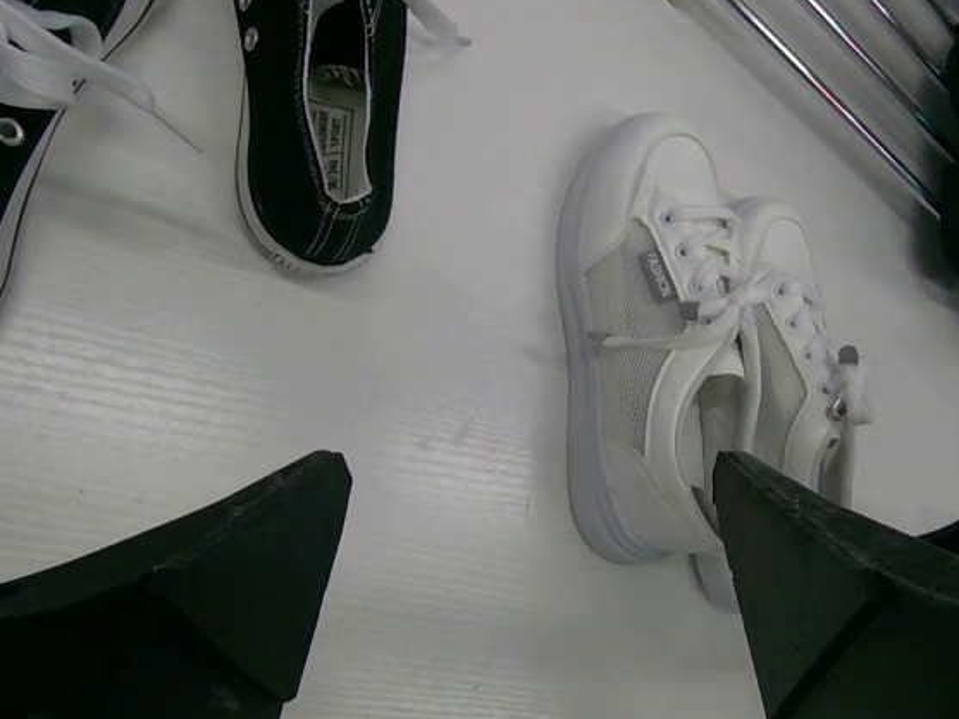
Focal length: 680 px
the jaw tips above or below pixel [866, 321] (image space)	Below.
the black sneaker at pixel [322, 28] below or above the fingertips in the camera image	Above.
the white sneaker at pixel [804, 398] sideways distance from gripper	Right by 12.6 cm.
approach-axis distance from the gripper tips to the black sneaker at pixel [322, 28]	20.5 cm.
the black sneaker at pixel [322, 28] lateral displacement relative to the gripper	Left by 8.8 cm.
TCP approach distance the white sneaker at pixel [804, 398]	11.8 cm.
